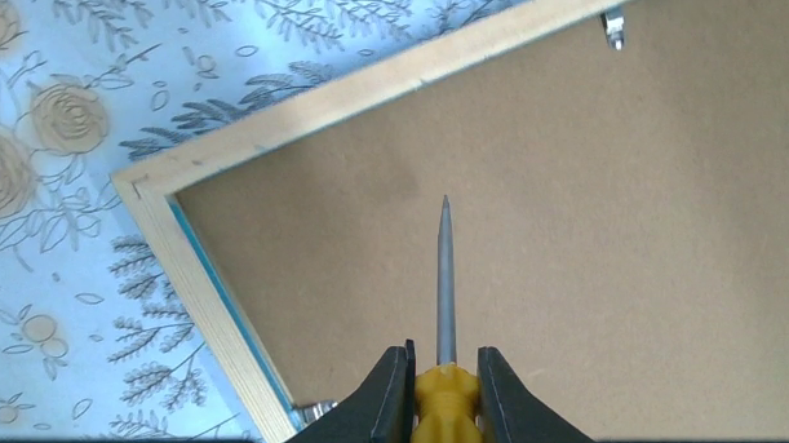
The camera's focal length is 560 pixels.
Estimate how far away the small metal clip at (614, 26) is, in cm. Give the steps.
True size ≈ 1.8 cm
Endpoints: (610, 9), (620, 50)
Size in pixels = √((620 - 610)² + (50 - 9)²) = 42 px
Distance = focal length × true size / size in pixels = 560 × 1.8 / 42 = 24.0 cm
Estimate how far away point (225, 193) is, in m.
0.229
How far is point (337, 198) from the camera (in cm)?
23.8
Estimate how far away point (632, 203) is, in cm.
25.8
